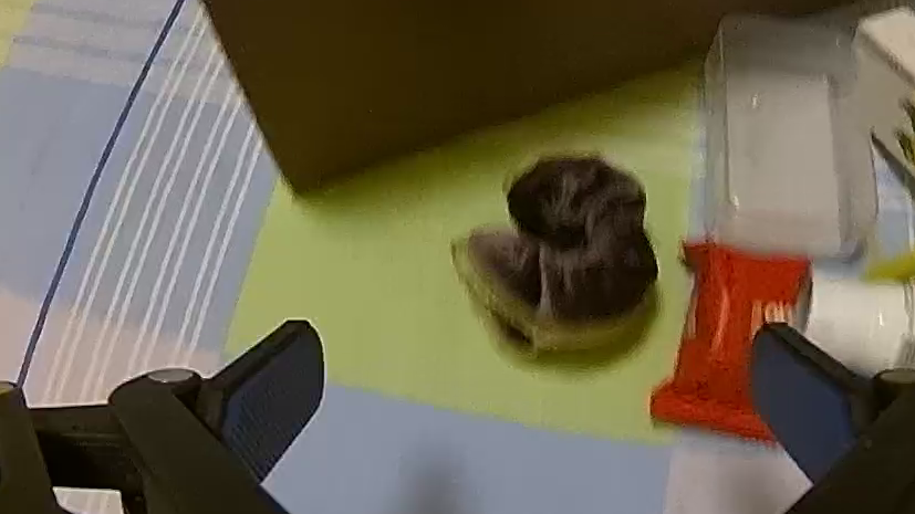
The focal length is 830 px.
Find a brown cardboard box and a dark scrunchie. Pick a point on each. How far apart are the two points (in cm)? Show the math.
Brown cardboard box: pixel (382, 19), depth ≈ 21.9 cm
Dark scrunchie: pixel (572, 273), depth ≈ 23.3 cm
Gap across the image ≈ 8.7 cm
Depth gap = 23.3 - 21.9 = 1.4 cm
Distance = √(gap across the image² + depth gap²) = √(8.7² + 1.4²) = 8.8 cm
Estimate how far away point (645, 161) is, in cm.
30.1
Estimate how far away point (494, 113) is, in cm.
29.1
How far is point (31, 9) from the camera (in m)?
0.32
